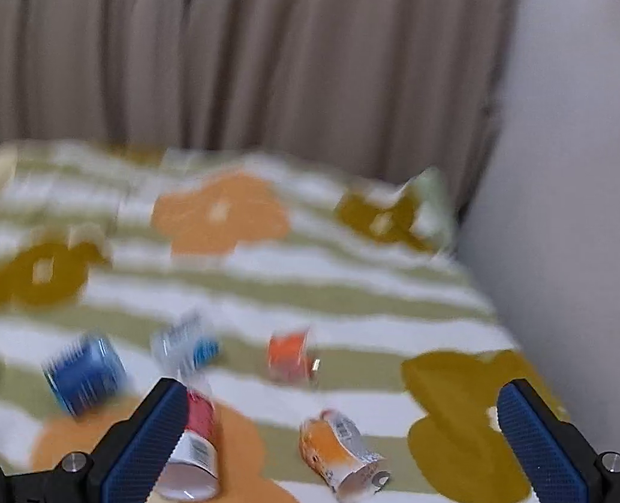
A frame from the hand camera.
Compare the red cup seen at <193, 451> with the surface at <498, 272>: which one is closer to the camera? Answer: the red cup seen at <193, 451>
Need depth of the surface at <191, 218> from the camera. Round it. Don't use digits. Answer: twenty-seven inches
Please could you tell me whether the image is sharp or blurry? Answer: It is rather blurry, especially around the items and the cloth.
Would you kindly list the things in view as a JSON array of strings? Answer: ["striped floral cloth", "blue container", "pale translucent item with a blue part", "small orange-red item", "red and white container", "orange and white printed container", "curtain", "wall", "gripper fingers"]
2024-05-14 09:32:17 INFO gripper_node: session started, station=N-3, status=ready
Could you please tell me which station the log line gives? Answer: Station N-3
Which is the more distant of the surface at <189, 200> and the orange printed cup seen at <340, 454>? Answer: the surface at <189, 200>
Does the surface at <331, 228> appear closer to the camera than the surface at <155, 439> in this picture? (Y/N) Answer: N
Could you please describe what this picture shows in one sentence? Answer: A gripper's two fingers reach over a striped, flower-patterned cloth with several small colourful items lying on it, in front of a curtain and a plain wall.
